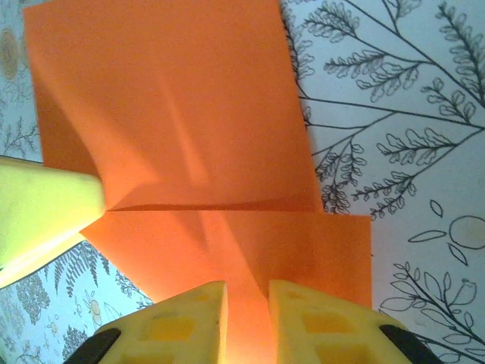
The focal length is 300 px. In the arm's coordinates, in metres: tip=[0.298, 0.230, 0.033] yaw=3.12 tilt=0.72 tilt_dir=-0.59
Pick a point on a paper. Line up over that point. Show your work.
Paper: at (246, 249)
Where the gripper would land: (269, 281)
Offset right in the picture ≈ -0.009 m
Offset up in the picture ≈ 0.010 m
Picture right, in the arm's axes = (cos(yaw), sin(yaw)) = (cos(3.12), sin(3.12)) = (-1.000, 0.022)
Picture up, in the arm's axes = (-sin(yaw), cos(yaw)) = (-0.022, -1.000)
Move = offset right * picture right + offset up * picture up = -0.009 * (-1.000, 0.022) + 0.010 * (-0.022, -1.000) = (0.009, -0.010) m
Target = tip + move = (0.298, 0.230) + (0.009, -0.010) = (0.307, 0.220) m
Distance to move = sqrt(0.009^2 + (-0.010)^2) = 0.013 m
Lined up to begin with (within 0.02 m)? 0.013 < 0.02, so yes
